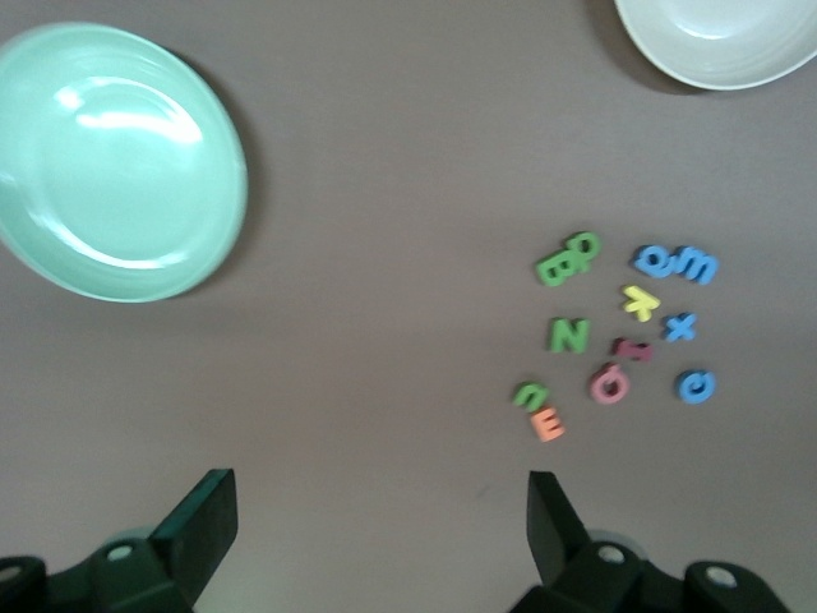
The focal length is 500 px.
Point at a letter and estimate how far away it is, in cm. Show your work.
Location: (566, 332)
Endpoints: (550, 334), (587, 336)
Apparent size = √((587 - 550)² + (336 - 334)²) = 37 px
Actual size ≈ 3.4 cm
Depth = focal length · actual size / apparent size = 500 · 3.4 / 37 = 45.9 cm
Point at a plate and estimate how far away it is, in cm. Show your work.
Location: (123, 169)
Endpoints: (123, 31), (123, 300)
Apparent size = 300 - 31 = 269 px
Actual size ≈ 19.6 cm
Depth = focal length · actual size / apparent size = 500 · 19.6 / 269 = 36.4 cm
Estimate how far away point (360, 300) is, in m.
0.431
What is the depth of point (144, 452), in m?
0.462
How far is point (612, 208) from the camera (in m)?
0.420
